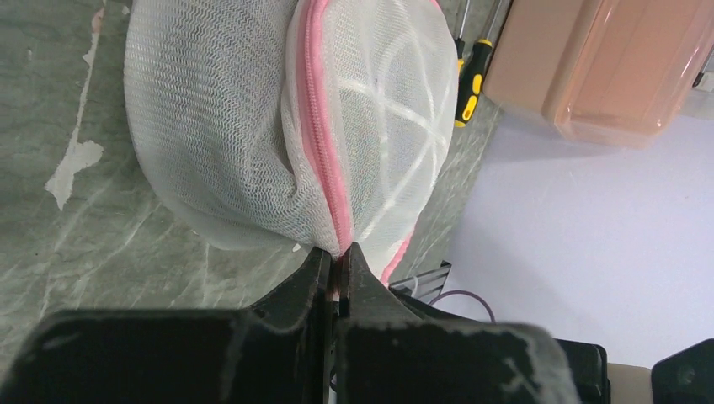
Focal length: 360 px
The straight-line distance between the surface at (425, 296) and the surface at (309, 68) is 613mm.
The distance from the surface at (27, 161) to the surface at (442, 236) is 558mm.
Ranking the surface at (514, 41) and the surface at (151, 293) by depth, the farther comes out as the surface at (514, 41).
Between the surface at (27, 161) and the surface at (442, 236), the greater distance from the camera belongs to the surface at (442, 236).
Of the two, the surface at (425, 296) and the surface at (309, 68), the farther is the surface at (425, 296).
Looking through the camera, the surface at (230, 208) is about 130mm away.
